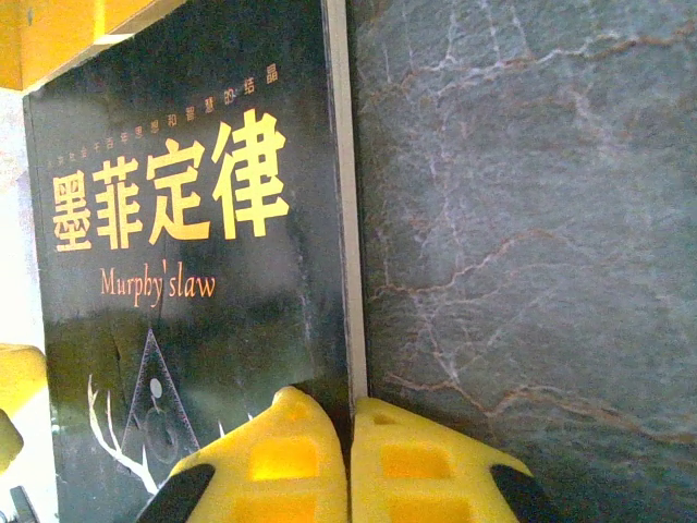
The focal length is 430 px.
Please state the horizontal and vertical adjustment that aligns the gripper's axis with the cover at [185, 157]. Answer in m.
Left by 0.042 meters, then up by 0.049 meters.
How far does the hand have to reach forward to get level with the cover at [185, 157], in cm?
3.6 centimeters.
